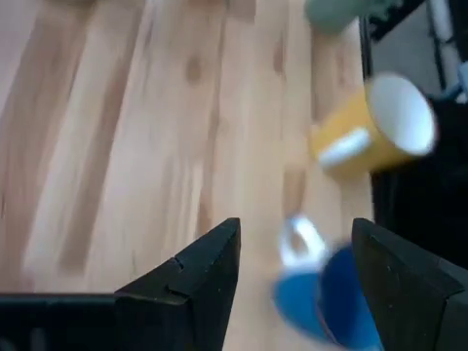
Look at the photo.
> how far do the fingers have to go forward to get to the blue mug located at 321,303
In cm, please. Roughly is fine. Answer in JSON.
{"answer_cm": 9}
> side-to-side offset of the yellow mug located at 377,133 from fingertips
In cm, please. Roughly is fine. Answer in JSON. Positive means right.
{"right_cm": 9}
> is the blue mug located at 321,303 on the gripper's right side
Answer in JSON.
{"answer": true}
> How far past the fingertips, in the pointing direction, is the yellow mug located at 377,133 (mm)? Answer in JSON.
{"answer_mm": 192}
